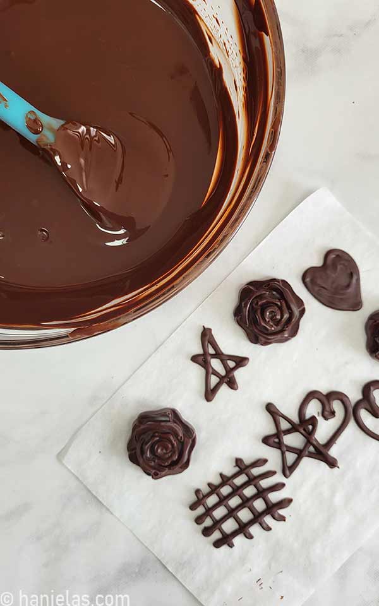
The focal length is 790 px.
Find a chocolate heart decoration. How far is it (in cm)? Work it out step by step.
Position in the image: (328, 415)
Opposite edges: (321, 459), (330, 391)
Apparent size = sqrt((330 - 321)^2 + (459 - 391)^2) = 69 px
Actual size ≈ 3.5 cm
Depth = focal length * actual size / apparent size = 790 * 3.5 / 69 = 40.1 cm
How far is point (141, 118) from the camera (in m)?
0.362
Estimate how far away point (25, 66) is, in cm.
35.9
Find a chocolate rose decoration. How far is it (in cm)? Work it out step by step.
Position in the image: (161, 442)
Opposite edges: (156, 479), (166, 408)
Apparent size = sqrt((166 - 156)^2 + (479 - 408)^2) = 72 px
Actual size ≈ 3.6 cm
Depth = focal length * actual size / apparent size = 790 * 3.6 / 72 = 39.5 cm
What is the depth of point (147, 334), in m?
0.407
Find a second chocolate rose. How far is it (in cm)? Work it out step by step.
Position in the image: (269, 311)
Opposite edges: (239, 295), (299, 326)
Apparent size = sqrt((299 - 239)^2 + (326 - 295)^2) = 68 px
Actual size ≈ 3.4 cm
Depth = focal length * actual size / apparent size = 790 * 3.4 / 68 = 39.5 cm
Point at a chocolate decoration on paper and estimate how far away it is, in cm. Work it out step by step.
Position in the image: (241, 505)
Opposite edges: (198, 524), (283, 482)
Apparent size = sqrt((283 - 198)^2 + (524 - 482)^2) = 95 px
Actual size ≈ 4.8 cm
Depth = focal length * actual size / apparent size = 790 * 4.8 / 95 = 39.9 cm
